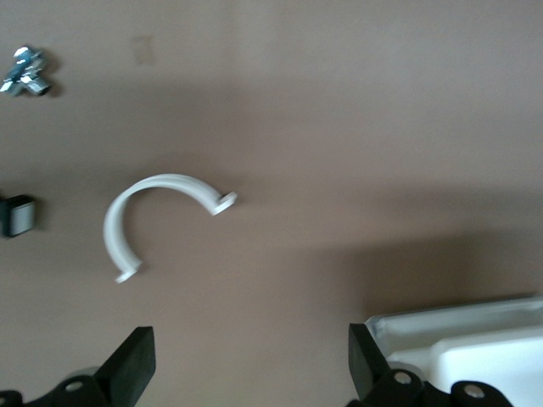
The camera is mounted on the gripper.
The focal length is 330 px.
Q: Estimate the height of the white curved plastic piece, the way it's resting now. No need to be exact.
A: 2 centimetres
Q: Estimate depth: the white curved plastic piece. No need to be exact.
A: 45 centimetres
